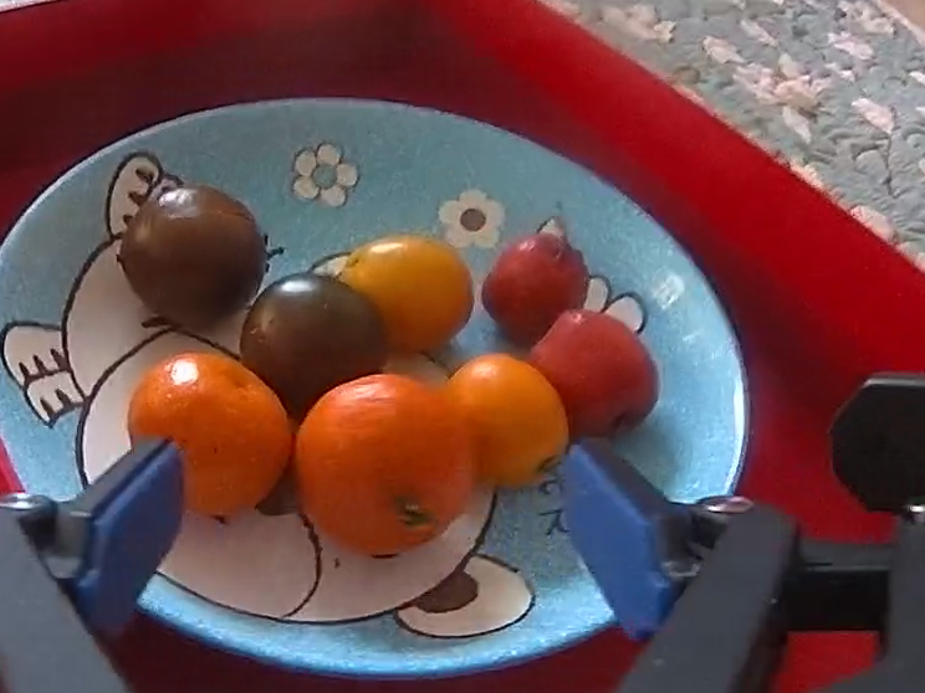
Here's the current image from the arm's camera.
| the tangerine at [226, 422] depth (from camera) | 20.2 cm |
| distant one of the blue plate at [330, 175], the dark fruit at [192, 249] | the blue plate |
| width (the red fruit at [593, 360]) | 2.6 cm |
